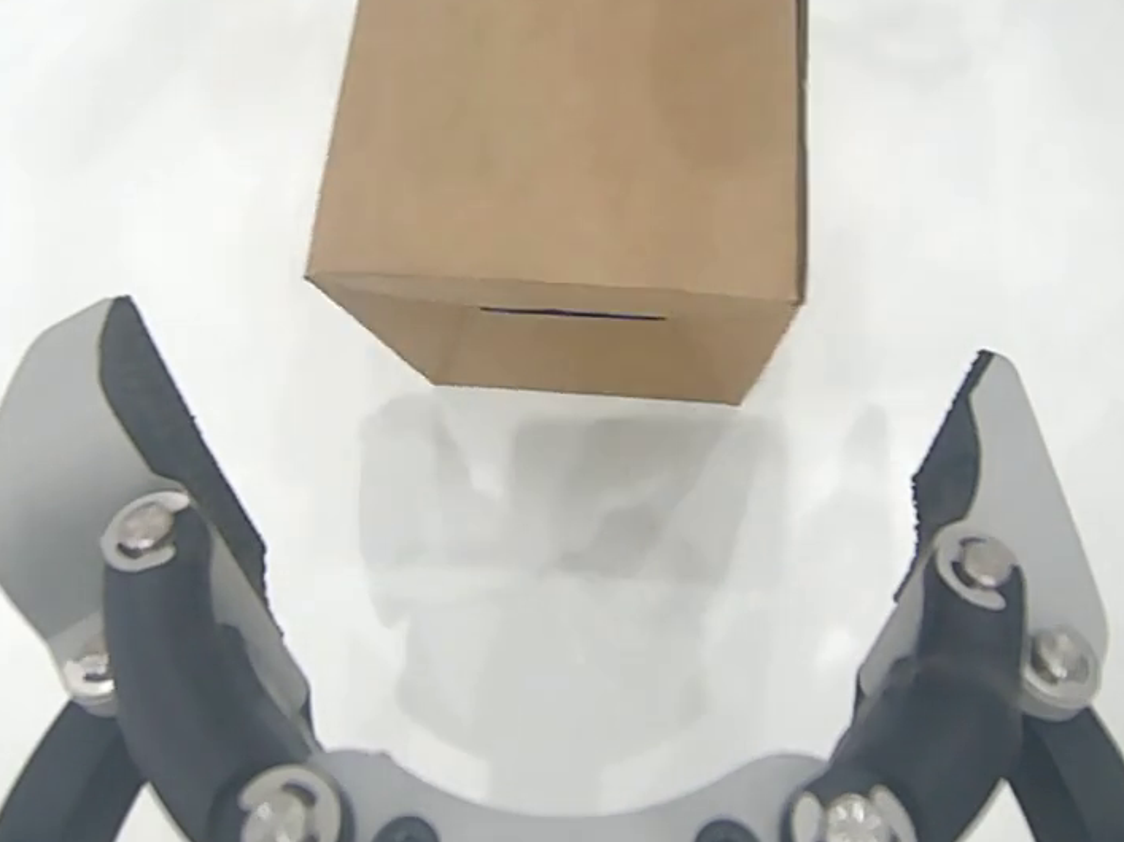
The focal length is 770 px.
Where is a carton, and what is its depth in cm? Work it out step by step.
Position in the image: (573, 107)
Edge pixels: (337, 105), (804, 113)
Span in pixels = sqrt((804 - 337)^2 + (113 - 105)^2) = 467 px
True span ≈ 8.2 cm
Depth = focal length * true span / span in pixels = 770 * 8.2 / 467 = 13.5 cm
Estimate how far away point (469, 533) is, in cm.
19.0
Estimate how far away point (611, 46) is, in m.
0.135
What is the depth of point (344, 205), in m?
0.130
